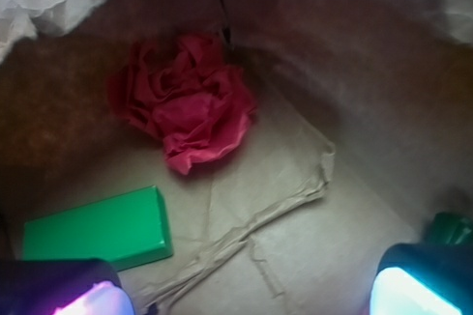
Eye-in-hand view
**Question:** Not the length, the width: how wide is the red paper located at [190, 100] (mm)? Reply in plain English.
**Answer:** My estimate is 60 mm.

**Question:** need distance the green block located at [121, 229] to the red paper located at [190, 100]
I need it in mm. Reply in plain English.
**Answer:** Around 60 mm.

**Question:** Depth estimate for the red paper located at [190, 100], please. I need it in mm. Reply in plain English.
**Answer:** Maybe 119 mm.

